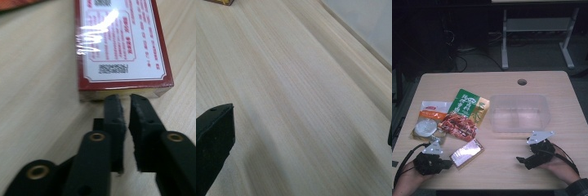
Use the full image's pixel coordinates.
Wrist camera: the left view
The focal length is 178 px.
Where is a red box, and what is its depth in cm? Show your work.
Pixel: (120, 45)
Edge pixels: (75, 51), (165, 46)
Apparent size = √((165 − 75)² + (51 − 46)²) = 90 px
Physical size ≈ 5.7 cm
Distance from the camera = focal length × physical size ÷ apparent size = 178 × 5.7 ÷ 90 = 11.3 cm
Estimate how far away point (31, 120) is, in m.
0.12
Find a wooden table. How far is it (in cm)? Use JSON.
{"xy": [18, 106], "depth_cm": 11.9}
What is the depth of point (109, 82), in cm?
10.2
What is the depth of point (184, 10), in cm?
16.4
